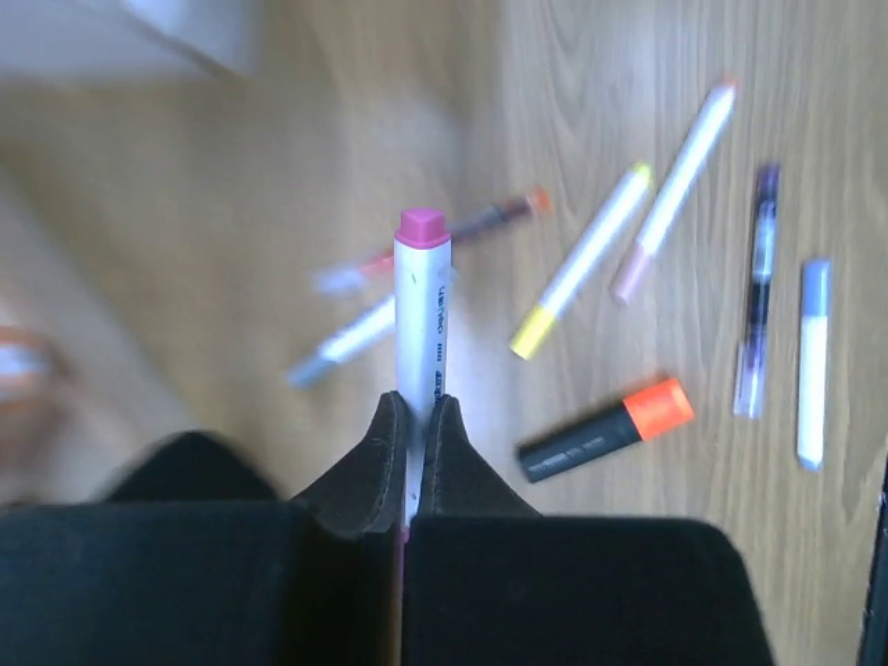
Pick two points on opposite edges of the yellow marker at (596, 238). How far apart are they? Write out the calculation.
Actual span ≈ 12.5 cm
Edges: (516, 352), (648, 165)
Span in pixels = √((648 − 516)² + (352 − 165)²) = 229 px
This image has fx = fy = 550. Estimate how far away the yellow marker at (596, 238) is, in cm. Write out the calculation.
Depth = focal length × actual span / span in pixels = 550 × 12.5 / 229 = 30.0 cm
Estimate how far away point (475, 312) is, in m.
0.32
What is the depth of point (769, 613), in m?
0.35
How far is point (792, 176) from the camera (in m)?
0.29
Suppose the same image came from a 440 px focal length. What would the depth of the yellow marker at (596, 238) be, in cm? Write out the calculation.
Depth = focal length × actual span / span in pixels = 440 × 12.5 / 229 = 24.0 cm
